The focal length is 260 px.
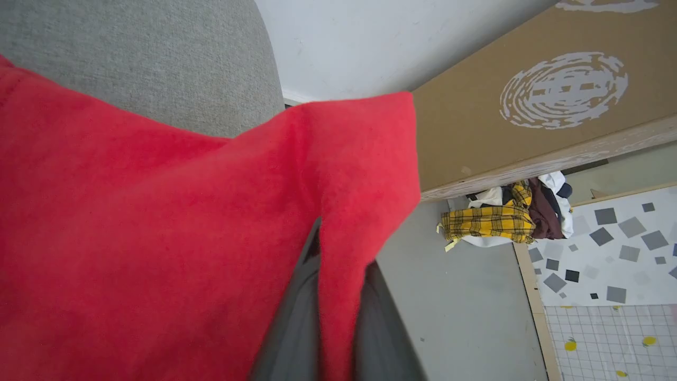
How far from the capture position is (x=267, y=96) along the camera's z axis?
0.249 meters

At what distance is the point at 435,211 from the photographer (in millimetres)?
1195

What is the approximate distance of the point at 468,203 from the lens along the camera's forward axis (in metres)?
1.160

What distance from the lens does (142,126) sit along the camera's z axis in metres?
0.131

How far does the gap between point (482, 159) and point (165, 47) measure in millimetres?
602

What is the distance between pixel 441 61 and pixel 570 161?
1.288 ft

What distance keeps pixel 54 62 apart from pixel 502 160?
66.5 cm

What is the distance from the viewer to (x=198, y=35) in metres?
0.211

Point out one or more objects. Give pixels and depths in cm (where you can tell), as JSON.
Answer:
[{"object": "mat", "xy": [609, 253]}, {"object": "board", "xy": [503, 133], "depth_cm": 54.9}, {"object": "floor", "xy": [466, 307]}]

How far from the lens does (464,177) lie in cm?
61.5

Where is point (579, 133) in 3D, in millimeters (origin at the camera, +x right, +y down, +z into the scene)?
(445, -103, 462)

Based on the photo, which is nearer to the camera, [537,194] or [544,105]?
[544,105]

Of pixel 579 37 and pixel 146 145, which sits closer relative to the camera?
pixel 146 145

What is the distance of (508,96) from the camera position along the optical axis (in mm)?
536

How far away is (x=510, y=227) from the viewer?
3.368 ft

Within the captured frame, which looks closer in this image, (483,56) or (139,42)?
(139,42)

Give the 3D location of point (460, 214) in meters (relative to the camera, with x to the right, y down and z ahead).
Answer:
(0.539, 0.107, 1.134)

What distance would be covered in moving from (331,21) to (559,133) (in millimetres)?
475
